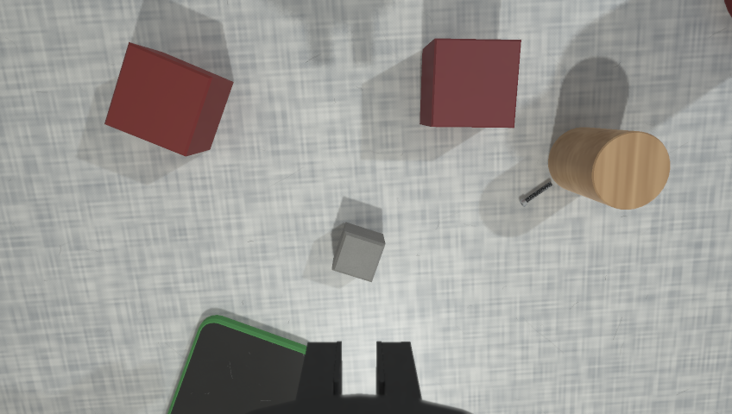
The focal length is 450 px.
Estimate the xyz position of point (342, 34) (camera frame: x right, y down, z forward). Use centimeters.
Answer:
(-1.3, -9.4, 24.7)

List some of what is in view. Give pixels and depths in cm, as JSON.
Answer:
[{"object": "block", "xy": [470, 83], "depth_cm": 21.5}, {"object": "cube", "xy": [358, 252], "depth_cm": 24.9}, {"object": "bolt", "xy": [535, 194], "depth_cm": 26.6}, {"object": "cylinder", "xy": [610, 166], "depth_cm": 21.5}]

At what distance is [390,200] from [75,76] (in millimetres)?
187

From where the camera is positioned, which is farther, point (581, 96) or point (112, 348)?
point (112, 348)

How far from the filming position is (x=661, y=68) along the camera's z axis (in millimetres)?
255

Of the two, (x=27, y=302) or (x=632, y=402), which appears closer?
(x=27, y=302)

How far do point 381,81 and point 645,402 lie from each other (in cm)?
27.0

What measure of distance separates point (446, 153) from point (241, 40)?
0.130 metres

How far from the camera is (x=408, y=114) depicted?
0.844 ft

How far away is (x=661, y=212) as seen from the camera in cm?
27.3

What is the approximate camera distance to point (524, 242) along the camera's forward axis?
0.275 m

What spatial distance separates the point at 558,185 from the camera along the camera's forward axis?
26.8 centimetres

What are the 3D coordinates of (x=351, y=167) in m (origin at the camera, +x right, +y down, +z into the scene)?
(-0.008, -0.023, 0.263)

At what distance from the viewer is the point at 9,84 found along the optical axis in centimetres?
24.8

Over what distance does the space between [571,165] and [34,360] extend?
338 mm

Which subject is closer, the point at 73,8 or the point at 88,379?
the point at 73,8

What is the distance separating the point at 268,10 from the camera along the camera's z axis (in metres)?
0.244

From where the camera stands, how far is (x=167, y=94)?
0.213 meters
